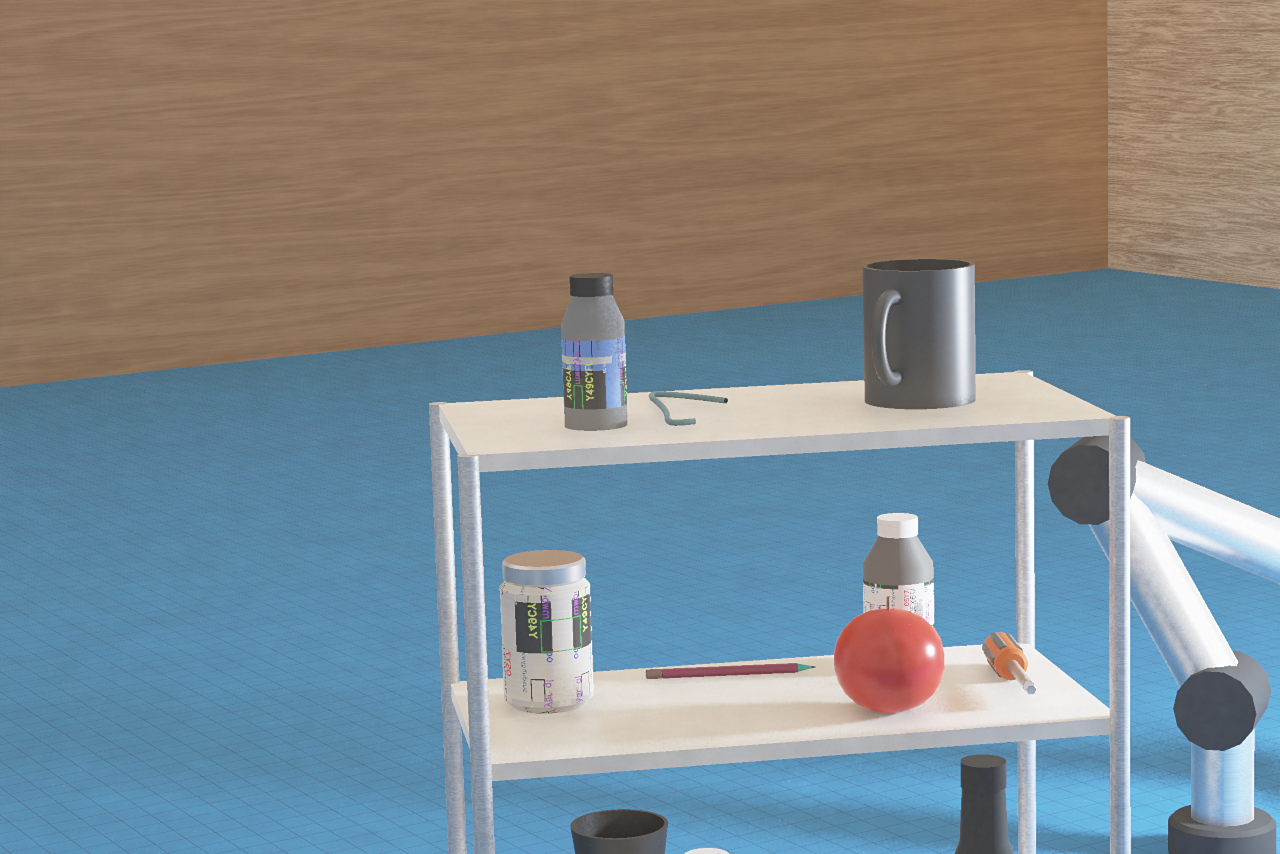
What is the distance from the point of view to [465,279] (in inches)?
222.89

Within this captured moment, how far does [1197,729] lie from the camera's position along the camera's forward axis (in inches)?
89.38

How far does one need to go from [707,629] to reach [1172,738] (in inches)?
25.90

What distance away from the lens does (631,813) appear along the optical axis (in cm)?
221.1

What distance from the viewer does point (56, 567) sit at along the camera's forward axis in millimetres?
3592

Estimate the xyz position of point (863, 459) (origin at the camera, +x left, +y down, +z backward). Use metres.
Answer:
(-0.337, 0.049, -4.179)

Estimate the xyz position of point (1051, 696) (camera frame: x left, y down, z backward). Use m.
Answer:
(-0.296, 0.194, -1.992)

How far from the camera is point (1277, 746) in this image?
8.629ft

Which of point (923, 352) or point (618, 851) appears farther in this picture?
point (618, 851)

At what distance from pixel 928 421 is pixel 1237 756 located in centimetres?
54.7

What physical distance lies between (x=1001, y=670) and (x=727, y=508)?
1.817 metres

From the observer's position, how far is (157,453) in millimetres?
4419

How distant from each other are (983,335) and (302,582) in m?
2.325

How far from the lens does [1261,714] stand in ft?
7.505

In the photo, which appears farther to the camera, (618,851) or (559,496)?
(559,496)

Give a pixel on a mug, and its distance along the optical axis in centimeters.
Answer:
(919,333), 194.8 centimeters

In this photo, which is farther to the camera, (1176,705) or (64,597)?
(64,597)

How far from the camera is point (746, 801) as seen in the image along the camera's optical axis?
251.0cm
